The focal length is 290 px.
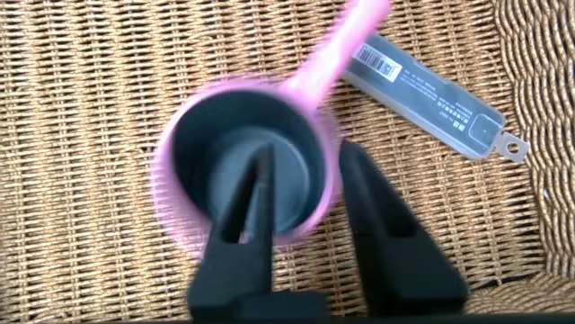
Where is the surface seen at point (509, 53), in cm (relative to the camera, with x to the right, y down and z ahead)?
(16.5, -7.8, 20.8)

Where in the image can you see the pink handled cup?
[225, 171]

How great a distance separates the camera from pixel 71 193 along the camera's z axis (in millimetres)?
193

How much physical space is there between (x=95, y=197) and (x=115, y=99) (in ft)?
0.22

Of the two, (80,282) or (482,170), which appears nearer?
(80,282)

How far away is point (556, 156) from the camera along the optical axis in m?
0.19

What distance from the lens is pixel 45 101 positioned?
19.8 centimetres

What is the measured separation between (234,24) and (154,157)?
109 millimetres

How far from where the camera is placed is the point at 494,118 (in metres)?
0.20

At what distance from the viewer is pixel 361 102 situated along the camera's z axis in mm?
207

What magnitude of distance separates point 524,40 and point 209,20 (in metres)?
0.22

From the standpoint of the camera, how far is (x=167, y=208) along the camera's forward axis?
7.66 inches

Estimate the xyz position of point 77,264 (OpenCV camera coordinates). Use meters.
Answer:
(-0.134, 0.068, 0.189)

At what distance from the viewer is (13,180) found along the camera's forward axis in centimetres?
19.2

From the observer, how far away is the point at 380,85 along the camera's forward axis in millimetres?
194

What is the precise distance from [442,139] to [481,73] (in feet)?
0.21
